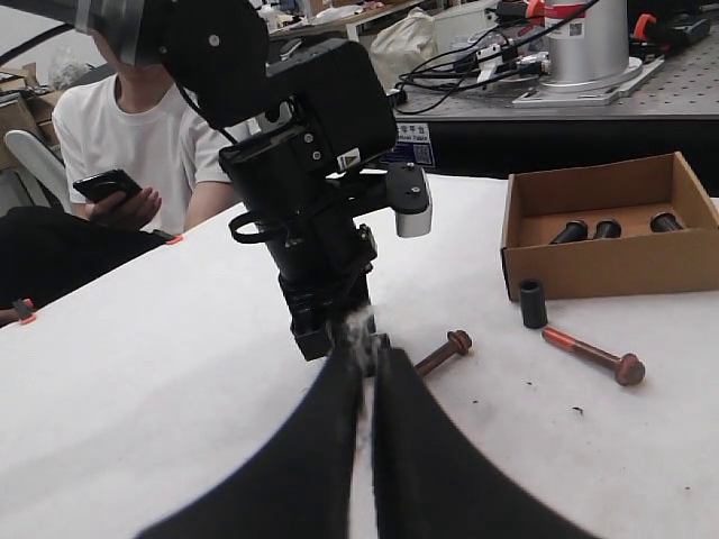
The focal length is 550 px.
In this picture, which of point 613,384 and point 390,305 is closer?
point 613,384

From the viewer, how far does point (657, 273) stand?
0.406 meters

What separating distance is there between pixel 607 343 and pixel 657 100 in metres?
0.361

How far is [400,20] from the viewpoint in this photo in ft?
11.099

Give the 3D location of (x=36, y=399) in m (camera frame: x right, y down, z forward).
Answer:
(-0.299, 0.141, 0.498)

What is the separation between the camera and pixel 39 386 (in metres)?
0.517

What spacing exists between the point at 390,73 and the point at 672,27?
2514 millimetres

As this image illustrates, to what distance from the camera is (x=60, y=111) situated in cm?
108.5

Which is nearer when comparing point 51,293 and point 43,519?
point 43,519

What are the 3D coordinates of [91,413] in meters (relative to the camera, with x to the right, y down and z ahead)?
(-0.228, 0.141, 0.456)

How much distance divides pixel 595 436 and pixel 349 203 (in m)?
0.197

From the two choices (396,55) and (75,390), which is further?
(396,55)

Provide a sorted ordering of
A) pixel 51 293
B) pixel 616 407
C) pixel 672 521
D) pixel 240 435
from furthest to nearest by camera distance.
pixel 51 293, pixel 240 435, pixel 616 407, pixel 672 521

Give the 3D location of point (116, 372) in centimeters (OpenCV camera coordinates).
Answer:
(-22.9, 11.8, 50.4)

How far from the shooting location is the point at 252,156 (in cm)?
30.7

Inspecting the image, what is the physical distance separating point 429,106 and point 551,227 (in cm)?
36.5

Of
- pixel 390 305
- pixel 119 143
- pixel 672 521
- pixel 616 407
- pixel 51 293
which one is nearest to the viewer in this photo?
pixel 672 521

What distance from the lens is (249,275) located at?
60.9 cm

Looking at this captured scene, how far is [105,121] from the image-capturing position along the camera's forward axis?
105.6 cm

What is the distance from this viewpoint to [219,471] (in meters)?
0.359

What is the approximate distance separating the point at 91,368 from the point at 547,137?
562 millimetres

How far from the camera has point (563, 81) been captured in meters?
0.692

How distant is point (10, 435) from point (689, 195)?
600mm
